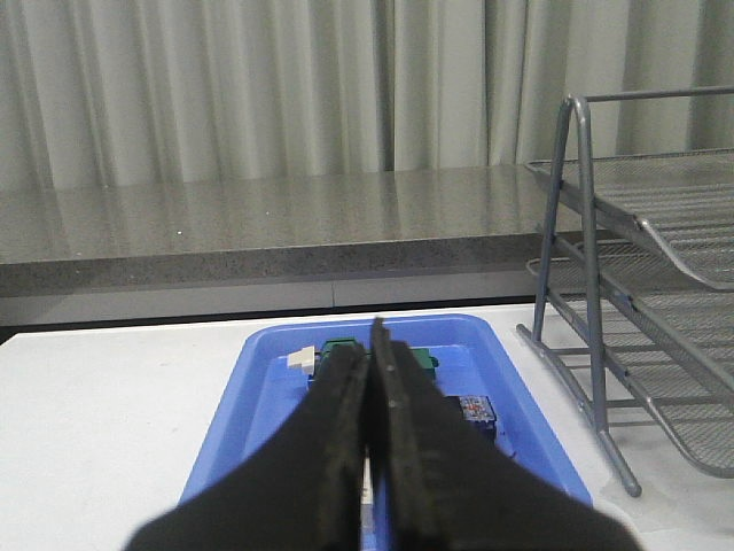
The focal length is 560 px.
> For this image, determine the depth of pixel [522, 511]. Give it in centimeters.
roughly 6.3 centimeters
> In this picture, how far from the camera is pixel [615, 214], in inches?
roughly 15.9 inches
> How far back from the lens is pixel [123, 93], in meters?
roughly 1.269 meters
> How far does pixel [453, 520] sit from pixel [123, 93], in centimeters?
roughly 138.4 centimeters
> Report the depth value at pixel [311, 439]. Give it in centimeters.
roughly 7.9 centimeters
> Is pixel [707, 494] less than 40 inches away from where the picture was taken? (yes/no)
yes
